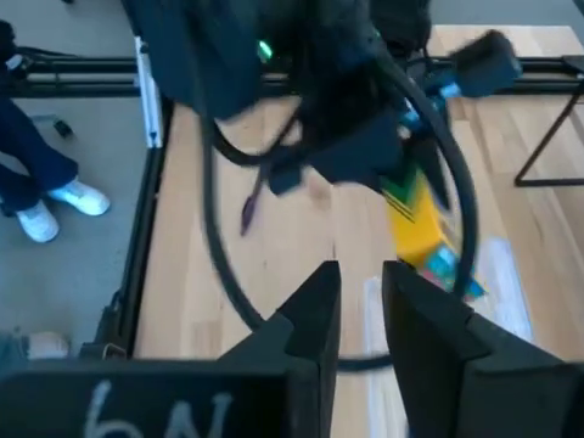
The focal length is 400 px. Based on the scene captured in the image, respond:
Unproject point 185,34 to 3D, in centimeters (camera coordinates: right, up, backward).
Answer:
(-4.9, 8.5, -18.4)

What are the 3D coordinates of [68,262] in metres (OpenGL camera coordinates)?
(-0.801, -0.155, -1.459)

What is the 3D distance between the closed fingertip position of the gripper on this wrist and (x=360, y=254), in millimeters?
411

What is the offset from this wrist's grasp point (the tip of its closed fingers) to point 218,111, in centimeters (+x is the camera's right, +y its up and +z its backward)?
(-5.4, 7.3, -9.3)

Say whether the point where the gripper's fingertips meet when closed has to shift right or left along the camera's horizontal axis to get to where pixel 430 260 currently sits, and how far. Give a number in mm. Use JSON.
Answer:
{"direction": "right", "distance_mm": 64}

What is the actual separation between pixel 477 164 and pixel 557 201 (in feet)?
0.411

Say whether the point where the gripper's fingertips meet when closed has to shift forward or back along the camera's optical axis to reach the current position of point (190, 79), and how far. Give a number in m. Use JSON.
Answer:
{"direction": "forward", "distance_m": 0.089}

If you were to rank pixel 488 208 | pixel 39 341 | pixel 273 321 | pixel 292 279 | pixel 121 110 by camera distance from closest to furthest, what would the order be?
pixel 273 321 → pixel 292 279 → pixel 488 208 → pixel 39 341 → pixel 121 110

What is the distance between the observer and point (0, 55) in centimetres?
60.0

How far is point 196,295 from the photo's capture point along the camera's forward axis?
0.488 metres

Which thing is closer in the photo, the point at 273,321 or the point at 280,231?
the point at 273,321

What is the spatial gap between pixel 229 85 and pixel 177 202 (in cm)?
38.8

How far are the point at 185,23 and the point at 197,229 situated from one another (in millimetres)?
375

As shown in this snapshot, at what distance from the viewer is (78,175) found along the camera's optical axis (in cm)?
164.6

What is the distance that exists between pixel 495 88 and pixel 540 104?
54.1 centimetres

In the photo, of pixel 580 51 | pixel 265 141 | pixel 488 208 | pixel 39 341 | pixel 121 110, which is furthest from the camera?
pixel 121 110

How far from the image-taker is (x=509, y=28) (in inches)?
29.47

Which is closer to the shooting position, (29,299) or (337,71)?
(337,71)

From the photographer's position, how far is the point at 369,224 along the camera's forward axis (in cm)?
53.5

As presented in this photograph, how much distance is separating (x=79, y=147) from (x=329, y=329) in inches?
75.08

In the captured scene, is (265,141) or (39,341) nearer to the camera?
(265,141)

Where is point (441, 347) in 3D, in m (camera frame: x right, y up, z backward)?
(0.025, -0.022, -0.065)

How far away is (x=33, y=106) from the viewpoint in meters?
1.815

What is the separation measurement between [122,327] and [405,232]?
36.7 centimetres

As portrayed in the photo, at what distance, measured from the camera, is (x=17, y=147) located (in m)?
1.352

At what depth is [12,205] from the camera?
143.6 centimetres

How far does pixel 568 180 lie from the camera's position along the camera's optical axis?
56.8 cm
